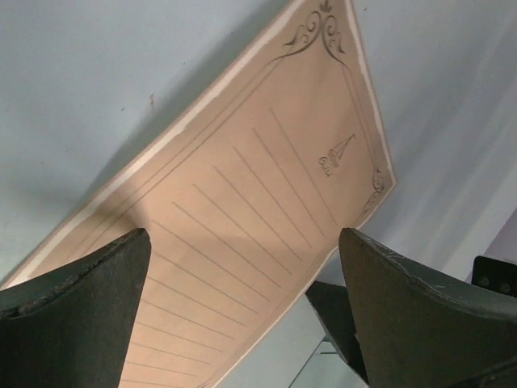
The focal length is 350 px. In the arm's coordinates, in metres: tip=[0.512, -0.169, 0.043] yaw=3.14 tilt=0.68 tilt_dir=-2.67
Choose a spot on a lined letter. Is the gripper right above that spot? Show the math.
Lined letter: at (249, 185)
Where the gripper would land: (206, 206)
Offset right in the picture ≈ 0.026 m
Offset up in the picture ≈ 0.002 m
Picture right, in the arm's axes = (cos(yaw), sin(yaw)) = (cos(3.14), sin(3.14)) = (-1.000, 0.002)
Picture up, in the arm's axes = (-sin(yaw), cos(yaw)) = (-0.002, -1.000)
Move = offset right × picture right + offset up × picture up = 0.026 × (-1.000, 0.002) + 0.002 × (-0.002, -1.000) = (-0.026, -0.002) m
New position = tip + move = (0.512, -0.169) + (-0.026, -0.002) = (0.486, -0.171) m
Distance to move = √((-0.026)² + (-0.002)²) = 0.026 m
Lined up (within 0.02 m)? 0.026 ≥ 0.02, so no
